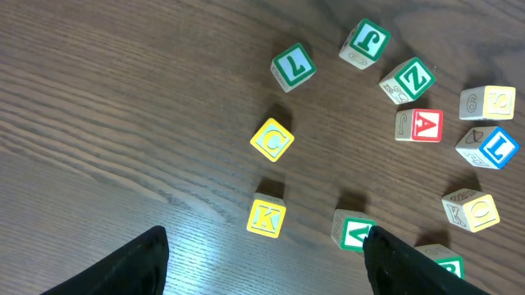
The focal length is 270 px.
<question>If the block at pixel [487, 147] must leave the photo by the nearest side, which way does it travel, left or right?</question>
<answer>Right</answer>
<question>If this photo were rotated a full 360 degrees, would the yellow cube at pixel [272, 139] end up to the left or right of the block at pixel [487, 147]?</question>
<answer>Left</answer>
